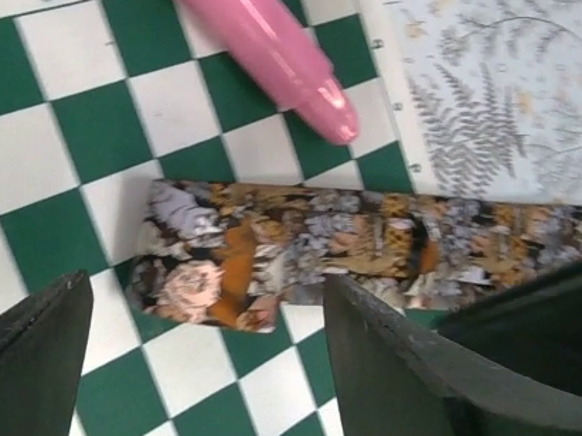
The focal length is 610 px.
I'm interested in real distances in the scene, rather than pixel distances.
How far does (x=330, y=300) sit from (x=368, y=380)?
0.036 m

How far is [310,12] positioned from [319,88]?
6.0 centimetres

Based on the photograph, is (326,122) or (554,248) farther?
(554,248)

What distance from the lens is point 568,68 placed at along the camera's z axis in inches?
18.27

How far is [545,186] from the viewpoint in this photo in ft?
1.449

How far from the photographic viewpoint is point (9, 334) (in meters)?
0.096

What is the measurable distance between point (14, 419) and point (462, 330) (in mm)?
152

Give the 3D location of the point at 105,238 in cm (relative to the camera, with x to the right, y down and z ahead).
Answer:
(-7.9, 0.9, 25.2)

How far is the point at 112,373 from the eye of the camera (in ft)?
0.826

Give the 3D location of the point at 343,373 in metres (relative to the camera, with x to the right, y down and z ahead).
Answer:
(0.010, 0.032, 0.129)

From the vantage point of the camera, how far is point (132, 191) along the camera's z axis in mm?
260

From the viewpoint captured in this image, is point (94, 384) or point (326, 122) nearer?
point (94, 384)

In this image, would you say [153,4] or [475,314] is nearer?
[475,314]

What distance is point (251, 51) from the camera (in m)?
0.274

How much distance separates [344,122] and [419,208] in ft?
0.253

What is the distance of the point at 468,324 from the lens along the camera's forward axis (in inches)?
8.07

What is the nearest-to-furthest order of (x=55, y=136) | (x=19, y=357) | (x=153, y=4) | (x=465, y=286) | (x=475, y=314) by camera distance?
(x=19, y=357) < (x=475, y=314) < (x=55, y=136) < (x=153, y=4) < (x=465, y=286)

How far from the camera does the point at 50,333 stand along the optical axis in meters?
0.107

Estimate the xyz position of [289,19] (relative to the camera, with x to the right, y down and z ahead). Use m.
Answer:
(-0.001, -0.090, 0.278)

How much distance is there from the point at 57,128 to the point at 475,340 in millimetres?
176

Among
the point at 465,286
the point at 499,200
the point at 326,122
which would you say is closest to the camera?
the point at 326,122

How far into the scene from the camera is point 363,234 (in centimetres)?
31.9
